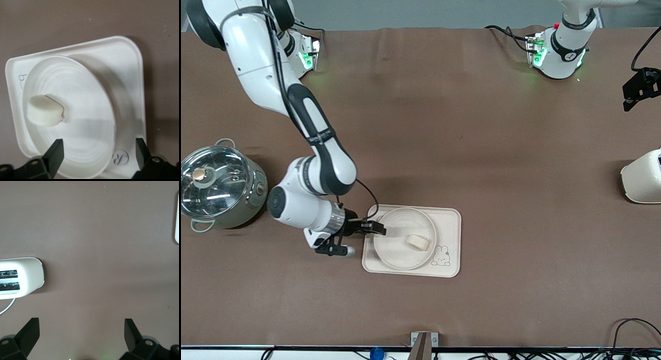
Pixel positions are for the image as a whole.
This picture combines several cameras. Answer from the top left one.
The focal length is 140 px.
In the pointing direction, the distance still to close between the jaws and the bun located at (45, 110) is 6.7cm.
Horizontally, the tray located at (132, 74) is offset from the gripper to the right.
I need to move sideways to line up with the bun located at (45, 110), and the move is 9.0cm to the left.
